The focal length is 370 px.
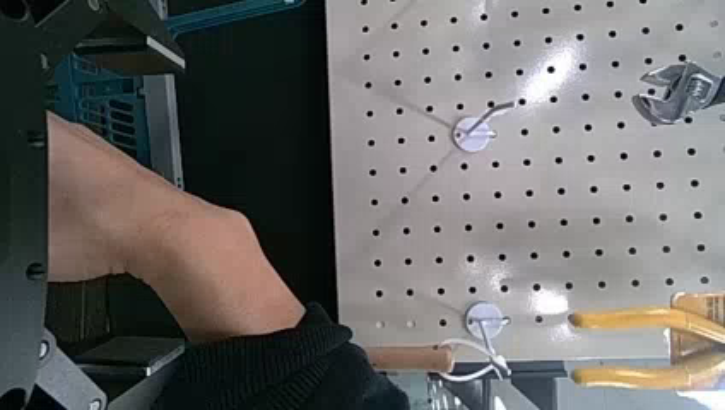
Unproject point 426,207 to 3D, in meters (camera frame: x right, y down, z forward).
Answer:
(0.059, 0.000, 0.350)

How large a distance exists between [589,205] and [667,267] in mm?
86

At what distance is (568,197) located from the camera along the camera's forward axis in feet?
1.109

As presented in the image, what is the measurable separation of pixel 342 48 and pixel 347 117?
7.0 cm

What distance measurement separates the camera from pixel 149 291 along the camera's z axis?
393 mm

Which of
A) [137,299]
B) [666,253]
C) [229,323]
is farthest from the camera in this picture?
[137,299]

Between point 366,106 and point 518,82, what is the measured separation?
146 millimetres

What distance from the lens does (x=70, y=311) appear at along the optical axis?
38.0 centimetres

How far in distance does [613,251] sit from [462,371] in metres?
0.177

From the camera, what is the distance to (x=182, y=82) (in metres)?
0.401

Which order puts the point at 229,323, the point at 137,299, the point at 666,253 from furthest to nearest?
the point at 137,299, the point at 666,253, the point at 229,323

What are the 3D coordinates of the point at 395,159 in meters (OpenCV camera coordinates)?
(0.030, -0.046, 0.356)

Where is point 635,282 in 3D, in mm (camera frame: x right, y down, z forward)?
(244, 68, 330)

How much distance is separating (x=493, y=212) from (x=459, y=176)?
46 mm

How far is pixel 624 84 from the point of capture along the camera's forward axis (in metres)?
0.339

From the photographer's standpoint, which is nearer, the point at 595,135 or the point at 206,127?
the point at 595,135

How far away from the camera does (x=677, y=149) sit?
331 mm

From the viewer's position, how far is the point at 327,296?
0.380 metres

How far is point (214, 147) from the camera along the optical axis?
1.296 ft

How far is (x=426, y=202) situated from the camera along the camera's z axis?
35.0cm

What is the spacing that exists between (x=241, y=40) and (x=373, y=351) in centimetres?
34.4

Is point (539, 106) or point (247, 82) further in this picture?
point (247, 82)

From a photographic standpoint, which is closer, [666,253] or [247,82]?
[666,253]
